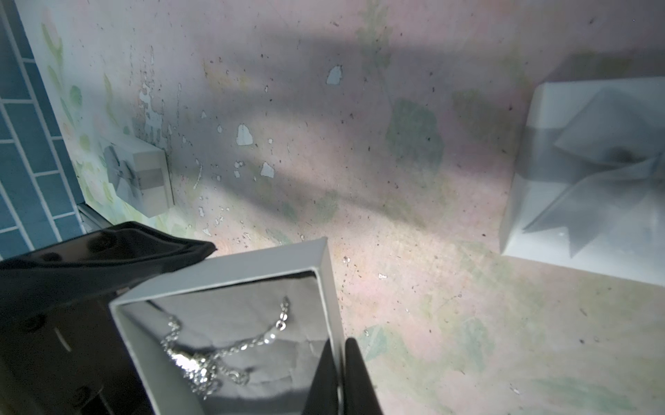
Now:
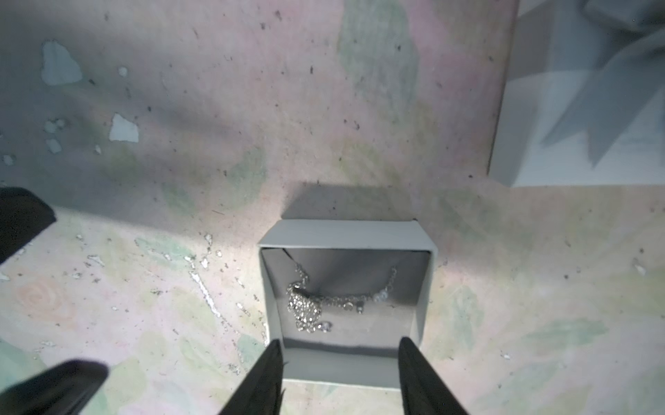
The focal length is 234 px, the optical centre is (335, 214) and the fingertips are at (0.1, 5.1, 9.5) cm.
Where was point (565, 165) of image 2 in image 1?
[548, 249]
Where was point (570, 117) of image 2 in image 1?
[549, 214]
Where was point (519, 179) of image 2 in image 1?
[506, 251]
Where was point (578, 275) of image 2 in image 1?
[596, 343]
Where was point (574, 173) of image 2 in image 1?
[557, 257]
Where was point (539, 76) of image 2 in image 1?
[524, 180]
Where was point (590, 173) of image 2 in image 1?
[571, 260]
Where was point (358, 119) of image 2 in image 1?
[397, 182]
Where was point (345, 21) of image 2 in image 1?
[393, 120]
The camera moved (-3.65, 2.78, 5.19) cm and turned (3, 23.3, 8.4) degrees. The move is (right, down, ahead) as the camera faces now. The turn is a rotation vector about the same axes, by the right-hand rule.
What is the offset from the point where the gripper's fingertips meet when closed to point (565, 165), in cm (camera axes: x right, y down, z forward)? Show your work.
In image 1: (548, 249)
Lens distortion: small
Without the rotation = (548, 249) rotated by (-3, -23.3, -8.4) degrees = (419, 234)
Disparity in x = 419 - 565 = -146 px
Pixels from centre = 419 - 335 = 84 px
Depth = (focal length * move right - pixels from centre * move ahead) / disparity = (234 * (-3.65) - 84 * 5.19) / (-146) = (-854.1 - 435.96) / (-146) = -1290.06 / (-146) = 8.8 cm
Right of the camera = (x - centre x) * depth / focal length = (565 - 335) * 8.8 / 234 = 8.6 cm
Down from the camera = (y - centre y) * depth / focal length = (165 - 214) * 8.8 / 234 = -1.8 cm
Offset = (right, down, depth) - fingertips = (8.6, -1.8, 8.8) - (0.1, 5.1, 9.5) = (8.5, -6.9, -0.7) cm
Is that point where the fingertips would close? no
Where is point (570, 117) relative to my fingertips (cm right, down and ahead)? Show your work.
In image 1: (549, 214)
Lens distortion: small
Without the rotation = (549, 214) rotated by (-3, -23.3, -8.4) degrees = (415, 207)
Disparity in x = 415 - 570 = -155 px
Pixels from centre = 415 - 335 = 80 px
Depth = (focal length * move right - pixels from centre * move ahead) / disparity = (234 * (-3.65) - 80 * 5.19) / (-155) = (-854.1 - 415.2) / (-155) = -1269.3 / (-155) = 8.2 cm
Right of the camera ≈ 8.2 cm
Down from the camera ≈ -3.2 cm
Offset = (right, down, depth) - fingertips = (8.2, -3.2, 8.2) - (0.1, 5.1, 9.5) = (8.1, -8.3, -1.3) cm
Is that point where the fingertips would close? no
